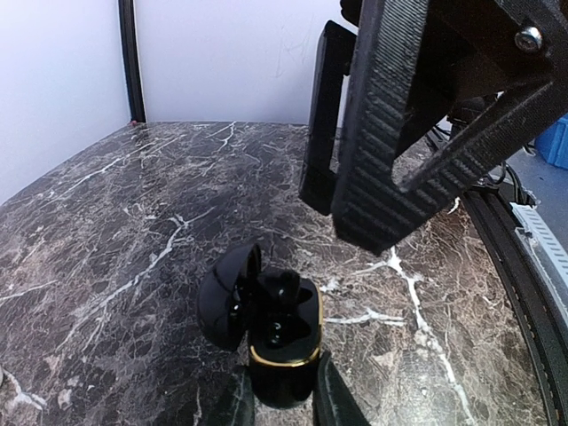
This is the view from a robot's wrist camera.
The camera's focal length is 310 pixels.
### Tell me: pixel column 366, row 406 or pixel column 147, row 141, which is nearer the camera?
pixel column 366, row 406

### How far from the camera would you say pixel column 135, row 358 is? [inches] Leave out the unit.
7.2

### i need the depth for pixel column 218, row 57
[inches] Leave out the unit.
25.8

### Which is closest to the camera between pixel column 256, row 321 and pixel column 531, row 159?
pixel column 256, row 321

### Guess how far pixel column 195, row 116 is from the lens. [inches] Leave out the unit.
29.6

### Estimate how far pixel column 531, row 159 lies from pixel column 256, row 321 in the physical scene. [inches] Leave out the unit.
28.1

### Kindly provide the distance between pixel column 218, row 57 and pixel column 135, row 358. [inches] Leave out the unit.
26.5

